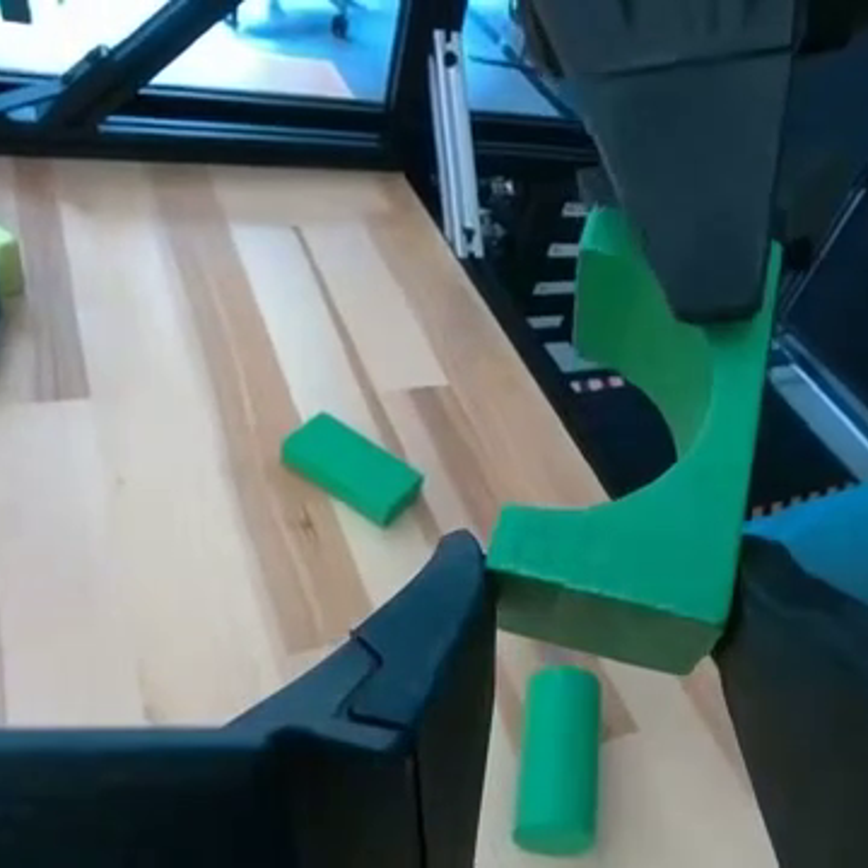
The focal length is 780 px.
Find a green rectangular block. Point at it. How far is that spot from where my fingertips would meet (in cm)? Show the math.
Where the fingertips would meet: at (600, 578), depth ≈ 11.0 cm
Green rectangular block: at (345, 466), depth ≈ 35.6 cm
Ahead = object depth - fingertip depth = 35.6 - 11.0 = 24.6 cm
Right of the fingertips ≈ -9.3 cm
Down from the fingertips ≈ -0.8 cm
Straight-line distance = √(ahead² + right² + down²) = √(24.6² + (-9.3)² + (-0.8)²) = 26.3 cm
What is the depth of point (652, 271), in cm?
10.7
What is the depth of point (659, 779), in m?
0.309
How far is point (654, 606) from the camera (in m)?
0.090
